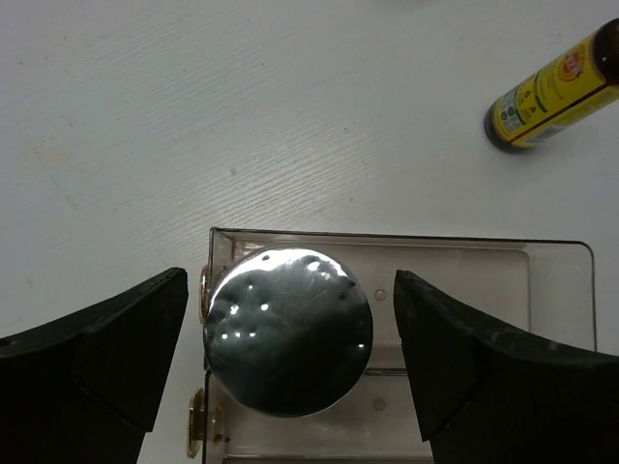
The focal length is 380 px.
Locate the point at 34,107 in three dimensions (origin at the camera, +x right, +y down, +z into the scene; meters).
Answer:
(-0.201, -0.096, 0.281)

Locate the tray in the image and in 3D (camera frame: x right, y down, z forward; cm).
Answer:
(455, 242), at (11.4, 0.5, 28.3)

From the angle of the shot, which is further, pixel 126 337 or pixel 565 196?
pixel 565 196

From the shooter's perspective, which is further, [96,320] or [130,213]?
[130,213]

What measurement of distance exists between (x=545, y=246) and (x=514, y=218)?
3.2 centimetres

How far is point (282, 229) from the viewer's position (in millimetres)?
280

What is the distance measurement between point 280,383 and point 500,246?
0.23 meters

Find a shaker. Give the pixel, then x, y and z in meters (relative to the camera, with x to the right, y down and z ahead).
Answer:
(287, 331), at (-0.005, 0.031, 0.123)

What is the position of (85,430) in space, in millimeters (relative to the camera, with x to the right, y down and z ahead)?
(-48, 44, 84)

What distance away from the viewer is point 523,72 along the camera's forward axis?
296 mm

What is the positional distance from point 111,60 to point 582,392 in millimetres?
336

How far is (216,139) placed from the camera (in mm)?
284

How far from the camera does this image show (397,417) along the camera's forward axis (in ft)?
0.89

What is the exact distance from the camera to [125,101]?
0.28 m

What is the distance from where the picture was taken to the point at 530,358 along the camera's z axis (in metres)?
0.06

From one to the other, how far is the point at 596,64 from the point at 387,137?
13.0cm

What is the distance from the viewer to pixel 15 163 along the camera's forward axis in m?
0.28

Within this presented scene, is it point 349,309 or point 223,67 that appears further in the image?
point 223,67

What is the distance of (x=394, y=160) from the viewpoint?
28.7cm
